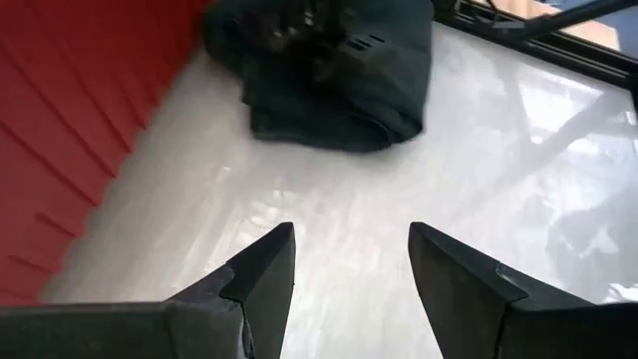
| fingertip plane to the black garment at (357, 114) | 31 centimetres |
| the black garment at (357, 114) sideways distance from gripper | Right by 3 centimetres |
